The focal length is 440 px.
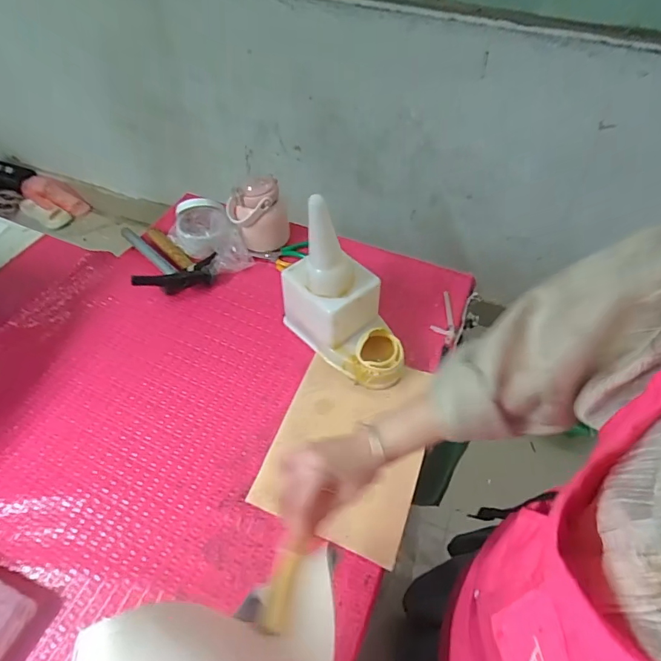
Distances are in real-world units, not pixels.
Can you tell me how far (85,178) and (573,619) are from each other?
2.67 m

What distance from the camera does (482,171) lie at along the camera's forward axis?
1.26 meters

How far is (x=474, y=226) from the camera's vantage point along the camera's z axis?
1412mm

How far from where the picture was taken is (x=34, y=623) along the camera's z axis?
18.65 inches

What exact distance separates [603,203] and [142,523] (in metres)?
1.40

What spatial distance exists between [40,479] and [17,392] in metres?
0.15

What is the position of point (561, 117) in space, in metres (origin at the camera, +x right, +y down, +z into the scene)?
(0.558, -0.514, 1.070)

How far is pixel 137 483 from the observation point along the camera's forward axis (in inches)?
23.03

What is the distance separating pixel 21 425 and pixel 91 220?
6.470 ft

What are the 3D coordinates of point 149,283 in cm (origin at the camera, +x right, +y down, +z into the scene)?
(-30.1, -7.8, 73.5)

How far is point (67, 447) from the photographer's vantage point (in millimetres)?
616

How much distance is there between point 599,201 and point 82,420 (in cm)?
139.6

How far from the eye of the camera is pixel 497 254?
1.46 meters

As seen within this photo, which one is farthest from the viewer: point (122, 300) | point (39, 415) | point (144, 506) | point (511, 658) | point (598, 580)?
point (122, 300)

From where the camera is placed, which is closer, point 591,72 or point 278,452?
point 278,452

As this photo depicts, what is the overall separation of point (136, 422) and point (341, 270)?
368mm

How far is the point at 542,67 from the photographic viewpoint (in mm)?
985

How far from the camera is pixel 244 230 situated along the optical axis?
830 millimetres

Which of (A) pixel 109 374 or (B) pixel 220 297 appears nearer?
(A) pixel 109 374

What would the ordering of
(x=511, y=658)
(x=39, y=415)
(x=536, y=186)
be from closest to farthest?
(x=511, y=658) < (x=39, y=415) < (x=536, y=186)

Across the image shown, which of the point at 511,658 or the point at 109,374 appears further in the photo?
the point at 109,374

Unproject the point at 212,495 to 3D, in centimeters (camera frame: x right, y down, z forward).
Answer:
(-15.4, 21.4, 57.5)

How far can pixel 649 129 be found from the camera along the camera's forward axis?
108.4 cm
